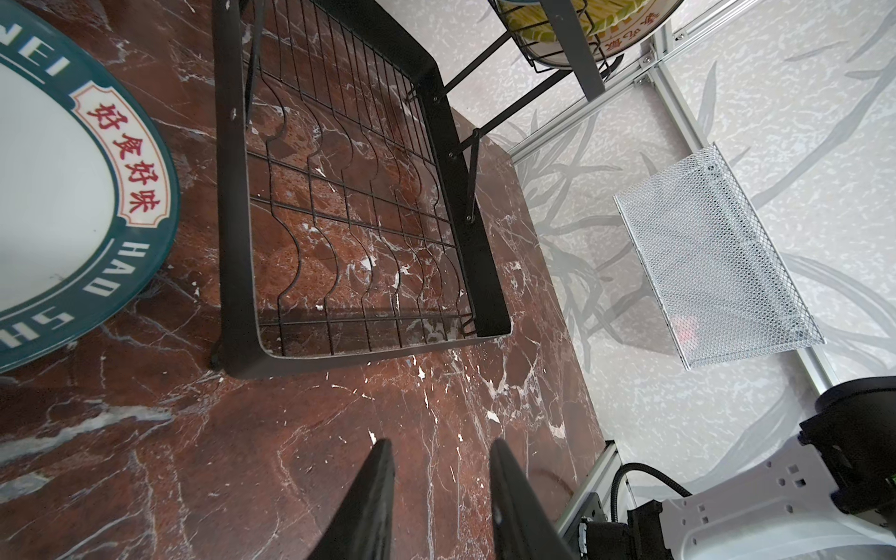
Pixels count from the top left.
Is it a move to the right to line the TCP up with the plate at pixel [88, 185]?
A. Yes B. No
B.
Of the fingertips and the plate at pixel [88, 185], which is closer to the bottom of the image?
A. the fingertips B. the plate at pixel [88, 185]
A.
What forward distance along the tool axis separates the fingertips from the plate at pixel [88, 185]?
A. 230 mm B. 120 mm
B.
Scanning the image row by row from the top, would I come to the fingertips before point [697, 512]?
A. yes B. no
A.
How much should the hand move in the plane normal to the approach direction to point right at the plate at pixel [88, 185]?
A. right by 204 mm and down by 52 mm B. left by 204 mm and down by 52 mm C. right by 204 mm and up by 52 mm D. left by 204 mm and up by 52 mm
D.
